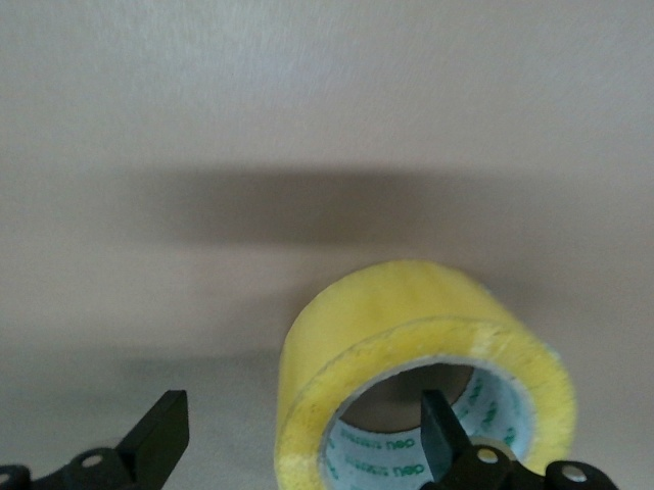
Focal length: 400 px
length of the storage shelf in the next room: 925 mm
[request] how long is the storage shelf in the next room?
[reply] it's 925 mm long
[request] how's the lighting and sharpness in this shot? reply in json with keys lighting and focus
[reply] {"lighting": "dim with soft shadows", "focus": "a bit soft"}
[request] Work out how far the tape seen at (409,307) is from the camera's viewpoint. [centimetres]
[reply] The estimated depth of the tape seen at (409,307) from the camera is 12.6 centimeters.
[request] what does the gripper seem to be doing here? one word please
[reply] grasping
[request] Depth of the surface at (114,58) from the viewer? [centimetres]
[reply] Along the camera's viewing axis, the surface at (114,58) is 12.8 centimeters out.
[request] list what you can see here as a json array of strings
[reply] ["roll of yellow tape", "two black gripper fingers", "plain pale surface"]
